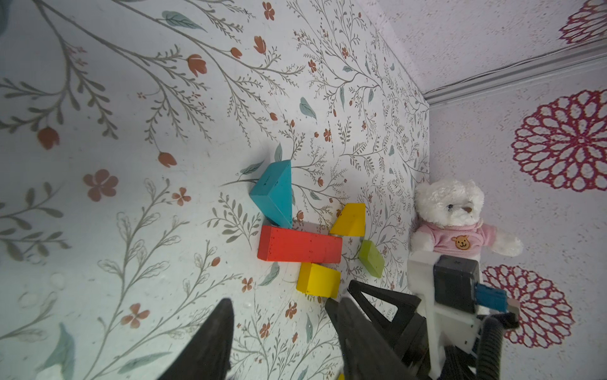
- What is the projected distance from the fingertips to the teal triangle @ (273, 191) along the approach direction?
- 3.7 inches
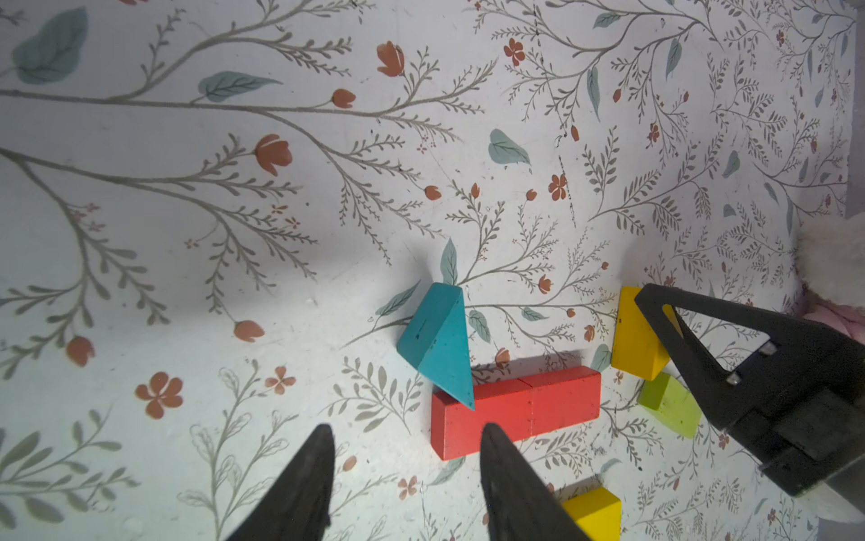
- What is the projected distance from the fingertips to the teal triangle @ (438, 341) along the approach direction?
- 1.8 inches
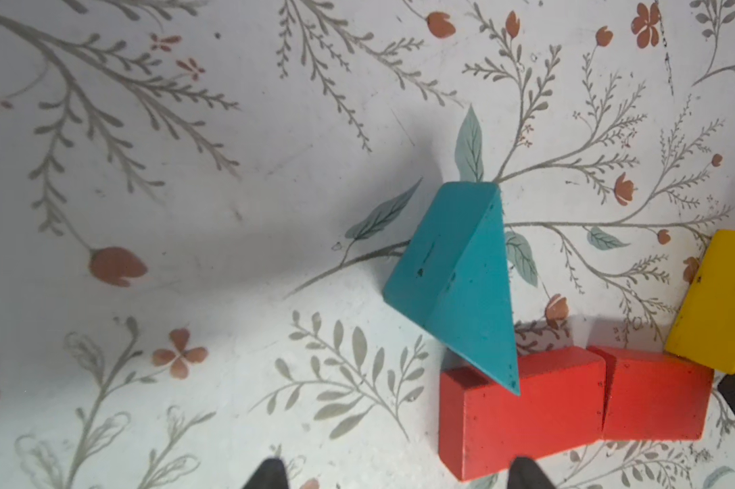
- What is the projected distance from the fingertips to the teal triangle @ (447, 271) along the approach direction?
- 1.5 inches
